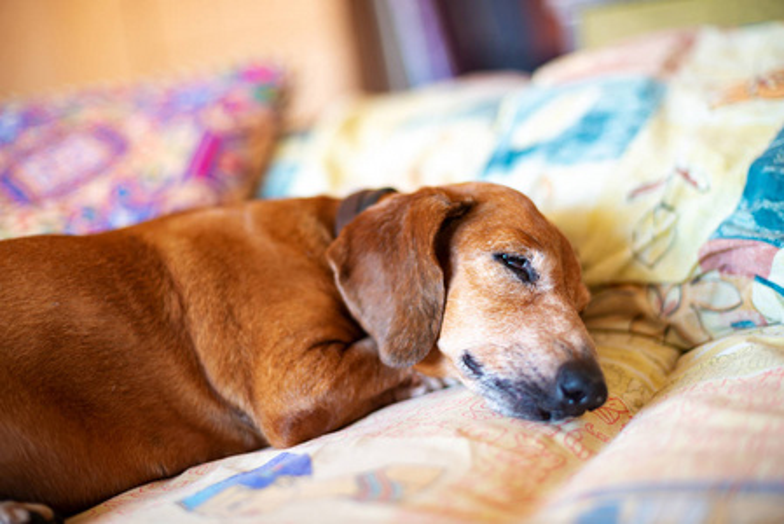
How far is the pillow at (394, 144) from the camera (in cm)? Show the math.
Edge pixels: (260, 195), (526, 78)
Real span ~ 28.4 cm
Span in the image = sqrt((526 - 260)**2 + (195 - 78)**2) = 291 px
Focal length ~ 840 px
Depth = focal length * real span / span in the image = 840 * 28.4 / 291 = 82.0 cm
